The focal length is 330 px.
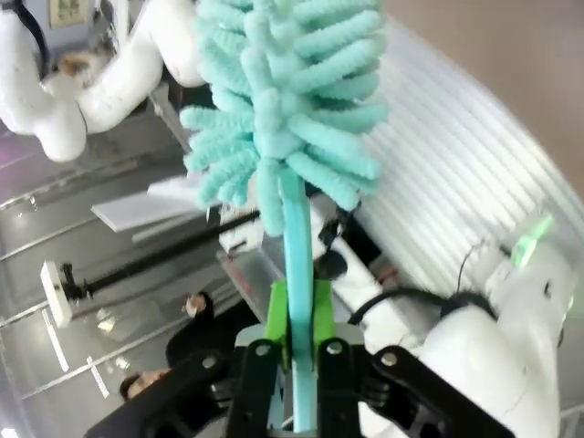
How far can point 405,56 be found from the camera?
59.9cm

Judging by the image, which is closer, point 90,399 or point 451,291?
point 451,291

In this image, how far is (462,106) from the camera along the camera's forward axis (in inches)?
22.01

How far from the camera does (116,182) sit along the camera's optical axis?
315.5cm

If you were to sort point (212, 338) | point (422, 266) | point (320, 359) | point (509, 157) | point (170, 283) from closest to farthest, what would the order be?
point (320, 359)
point (509, 157)
point (422, 266)
point (212, 338)
point (170, 283)

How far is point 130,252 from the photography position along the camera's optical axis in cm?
283.5

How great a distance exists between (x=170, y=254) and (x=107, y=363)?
246.6 centimetres

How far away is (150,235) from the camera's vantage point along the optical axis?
2917mm

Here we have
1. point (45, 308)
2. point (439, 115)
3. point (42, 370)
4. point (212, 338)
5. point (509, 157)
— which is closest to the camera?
point (509, 157)

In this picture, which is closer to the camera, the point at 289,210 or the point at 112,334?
the point at 289,210

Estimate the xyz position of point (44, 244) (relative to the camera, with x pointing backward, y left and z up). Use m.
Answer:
(-2.470, 2.320, -0.174)

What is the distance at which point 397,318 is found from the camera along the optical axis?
77.3 cm

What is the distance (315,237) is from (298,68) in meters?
0.807

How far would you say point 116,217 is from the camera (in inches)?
30.70

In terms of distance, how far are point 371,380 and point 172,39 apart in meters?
0.644

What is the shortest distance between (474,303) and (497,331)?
0.378 m

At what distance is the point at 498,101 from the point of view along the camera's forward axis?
38.4cm

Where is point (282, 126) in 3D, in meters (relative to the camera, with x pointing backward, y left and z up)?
(-0.096, 0.003, 0.030)

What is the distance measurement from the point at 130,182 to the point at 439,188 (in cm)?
330.8

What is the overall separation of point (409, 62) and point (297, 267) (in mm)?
648

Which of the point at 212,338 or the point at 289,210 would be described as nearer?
the point at 289,210

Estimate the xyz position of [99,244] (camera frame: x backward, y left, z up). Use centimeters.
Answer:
(-273.2, 180.1, -17.5)

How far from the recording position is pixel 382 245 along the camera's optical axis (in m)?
0.854
